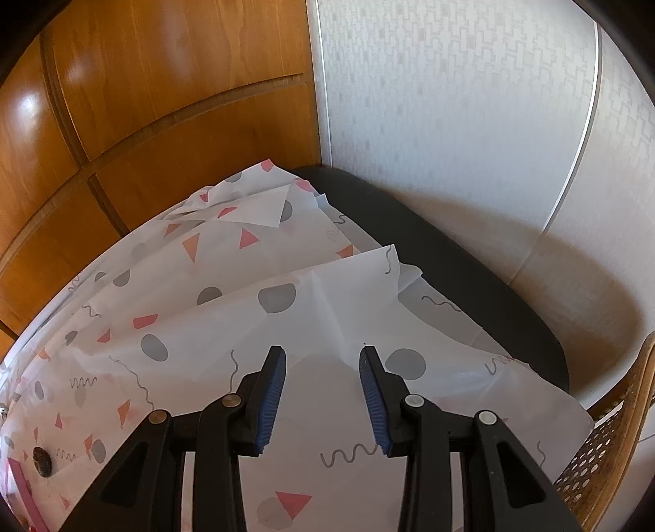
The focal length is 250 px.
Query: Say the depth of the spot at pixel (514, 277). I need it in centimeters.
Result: It's about 24.7 cm away.
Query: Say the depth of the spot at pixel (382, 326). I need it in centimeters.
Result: It's about 19.9 cm away.
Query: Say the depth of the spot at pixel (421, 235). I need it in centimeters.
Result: It's about 30.0 cm away.
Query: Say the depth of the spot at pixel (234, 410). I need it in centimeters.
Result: It's about 7.1 cm away.
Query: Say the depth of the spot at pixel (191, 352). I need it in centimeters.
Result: It's about 19.9 cm away.
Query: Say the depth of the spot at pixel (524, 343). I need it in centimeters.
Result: It's about 19.5 cm away.
